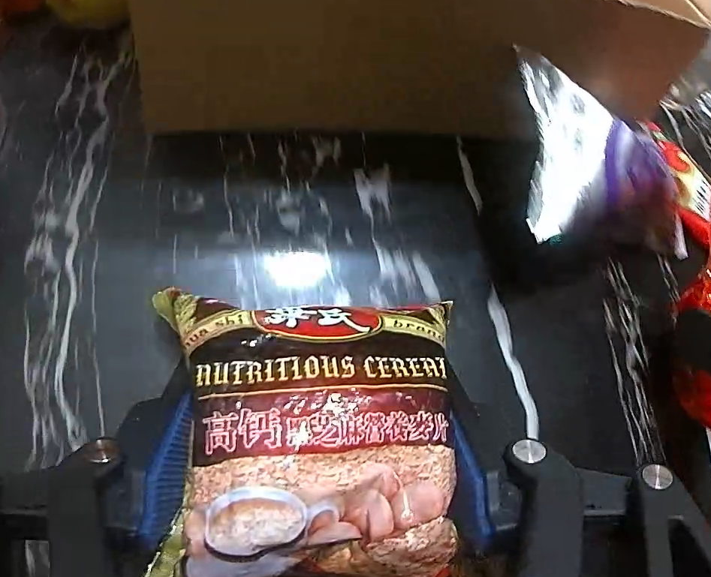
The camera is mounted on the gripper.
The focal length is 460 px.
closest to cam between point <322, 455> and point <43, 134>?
point <322, 455>
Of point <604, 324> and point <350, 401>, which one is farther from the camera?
point <604, 324>
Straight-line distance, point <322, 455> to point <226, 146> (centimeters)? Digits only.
12.3
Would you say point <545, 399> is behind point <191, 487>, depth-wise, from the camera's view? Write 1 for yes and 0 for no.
1
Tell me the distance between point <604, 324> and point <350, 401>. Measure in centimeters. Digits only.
12.3
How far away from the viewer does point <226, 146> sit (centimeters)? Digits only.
16.0
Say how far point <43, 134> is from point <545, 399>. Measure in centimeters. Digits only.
21.1
